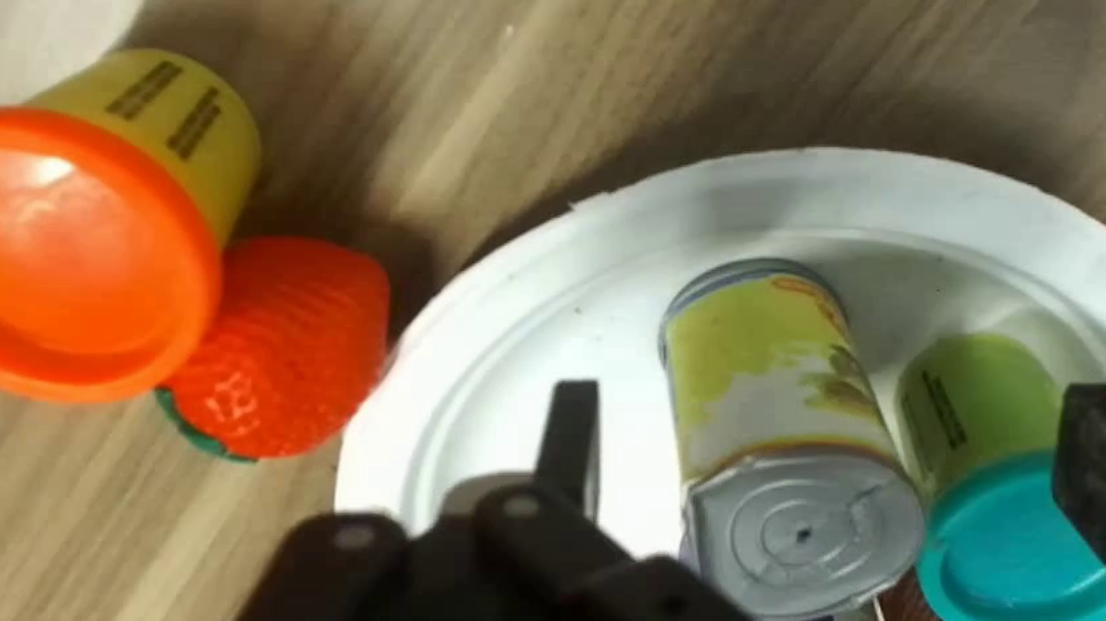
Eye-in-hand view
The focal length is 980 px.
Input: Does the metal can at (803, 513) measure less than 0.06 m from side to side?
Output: yes
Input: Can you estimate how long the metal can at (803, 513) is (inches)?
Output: 3.0 in
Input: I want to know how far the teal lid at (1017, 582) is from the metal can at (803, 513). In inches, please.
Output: 2.5 in
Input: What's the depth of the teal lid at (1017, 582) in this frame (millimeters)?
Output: 209 mm
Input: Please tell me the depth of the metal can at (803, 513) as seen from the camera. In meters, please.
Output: 0.177 m
